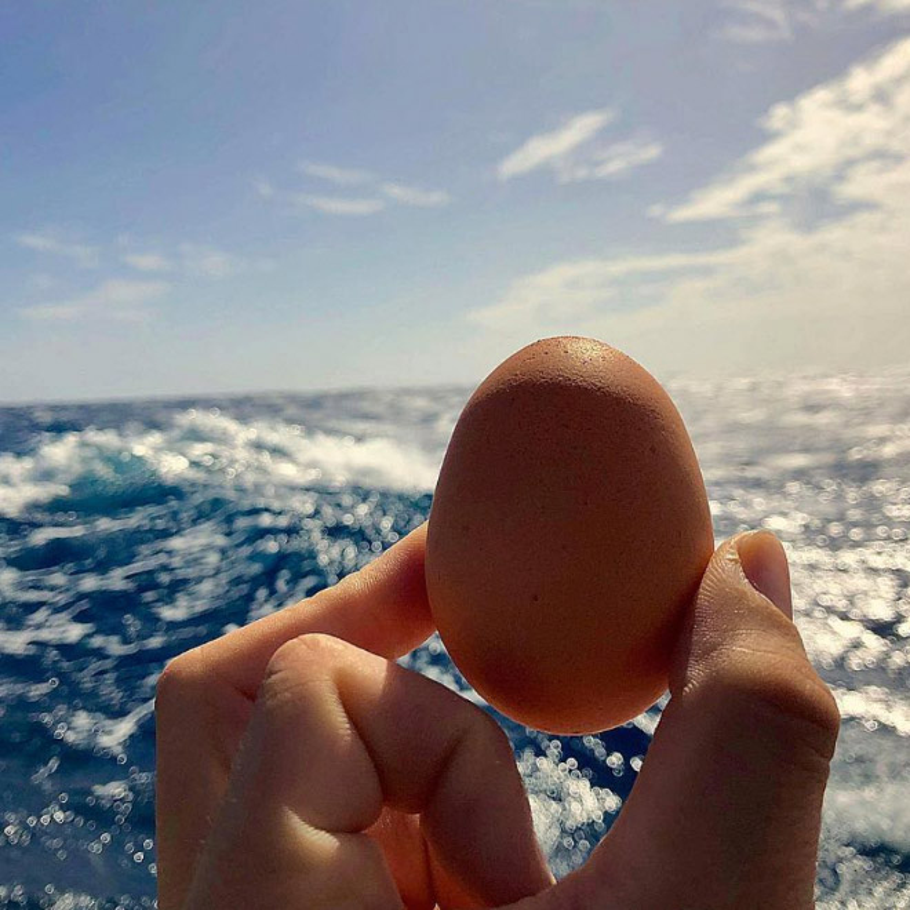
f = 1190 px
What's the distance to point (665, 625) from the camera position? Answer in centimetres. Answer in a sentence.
The distance from the camera to point (665, 625) is 17.0 centimetres.
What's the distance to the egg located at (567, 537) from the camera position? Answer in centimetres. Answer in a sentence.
The distance from the camera to the egg located at (567, 537) is 16.7 centimetres.
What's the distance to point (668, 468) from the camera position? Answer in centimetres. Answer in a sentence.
The distance from the camera to point (668, 468) is 17.4 centimetres.
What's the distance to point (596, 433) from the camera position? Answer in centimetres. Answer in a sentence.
The distance from the camera to point (596, 433) is 17.1 centimetres.
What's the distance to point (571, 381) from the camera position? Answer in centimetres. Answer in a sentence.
The distance from the camera to point (571, 381) is 17.4 centimetres.
